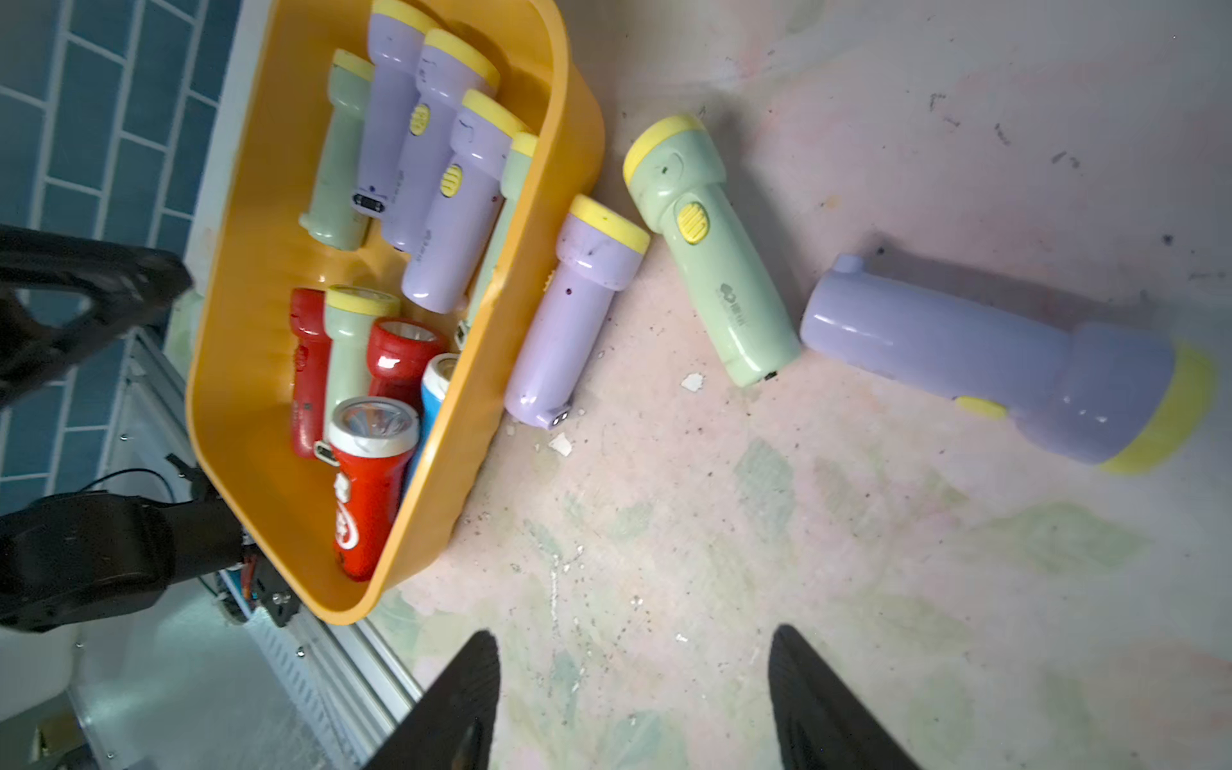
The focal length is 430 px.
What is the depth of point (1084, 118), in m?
0.175
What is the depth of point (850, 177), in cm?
20.9
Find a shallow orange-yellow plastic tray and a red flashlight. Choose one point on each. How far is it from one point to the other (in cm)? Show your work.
Shallow orange-yellow plastic tray: at (276, 487), depth ~ 33.4 cm
Red flashlight: at (305, 298), depth ~ 31.0 cm
Difference across the image ~ 13.8 cm
Depth difference = 33.4 - 31.0 = 2.4 cm
Total distance = sqrt(difference across the image**2 + depth difference**2) = sqrt(13.8**2 + 2.4**2) = 14.0 cm
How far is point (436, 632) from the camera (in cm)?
33.2
